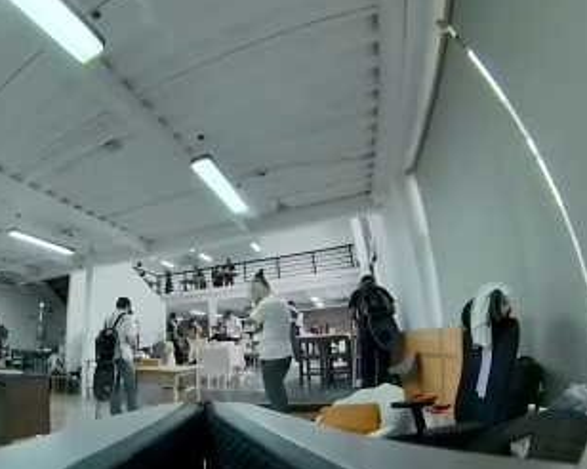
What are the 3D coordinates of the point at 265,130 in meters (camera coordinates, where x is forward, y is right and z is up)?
(2.839, -0.243, 1.037)

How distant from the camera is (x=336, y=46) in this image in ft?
6.936

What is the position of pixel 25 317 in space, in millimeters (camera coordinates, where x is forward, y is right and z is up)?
(3531, -4704, -1433)

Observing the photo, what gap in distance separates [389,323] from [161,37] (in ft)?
11.404

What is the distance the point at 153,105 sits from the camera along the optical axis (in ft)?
7.200

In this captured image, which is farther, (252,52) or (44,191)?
(44,191)

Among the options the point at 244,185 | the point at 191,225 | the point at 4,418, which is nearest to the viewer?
the point at 4,418

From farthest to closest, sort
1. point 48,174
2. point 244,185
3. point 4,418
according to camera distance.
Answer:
point 244,185 → point 48,174 → point 4,418

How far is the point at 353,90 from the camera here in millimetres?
2576

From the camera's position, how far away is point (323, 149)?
3.308m

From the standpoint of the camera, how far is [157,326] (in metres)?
4.620

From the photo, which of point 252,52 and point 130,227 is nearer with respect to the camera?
point 252,52

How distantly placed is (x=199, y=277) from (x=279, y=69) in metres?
3.447

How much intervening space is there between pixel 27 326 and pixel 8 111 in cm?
411.0

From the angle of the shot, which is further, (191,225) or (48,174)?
(191,225)

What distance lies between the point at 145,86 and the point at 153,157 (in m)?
0.917

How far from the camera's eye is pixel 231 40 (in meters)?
1.867

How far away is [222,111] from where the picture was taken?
2.480 meters

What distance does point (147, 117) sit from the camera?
2.222m

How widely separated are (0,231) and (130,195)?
8.594 feet

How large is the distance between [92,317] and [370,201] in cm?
485.7

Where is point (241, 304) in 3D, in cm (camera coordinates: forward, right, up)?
(463.3, -84.0, -115.6)

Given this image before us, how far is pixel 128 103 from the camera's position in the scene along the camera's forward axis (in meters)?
1.990
